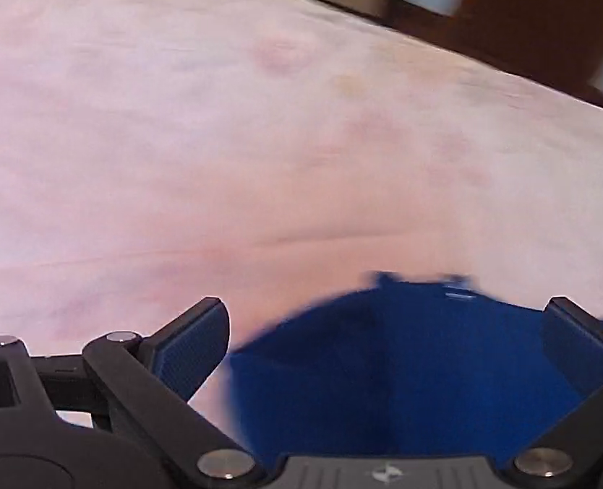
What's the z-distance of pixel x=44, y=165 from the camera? 26.9 centimetres
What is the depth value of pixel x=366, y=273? 30.3 centimetres
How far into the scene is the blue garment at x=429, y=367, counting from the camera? 25.4 centimetres
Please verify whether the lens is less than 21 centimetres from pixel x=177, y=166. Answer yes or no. no
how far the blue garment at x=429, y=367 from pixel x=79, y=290 16.8 centimetres
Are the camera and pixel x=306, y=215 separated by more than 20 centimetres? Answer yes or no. yes
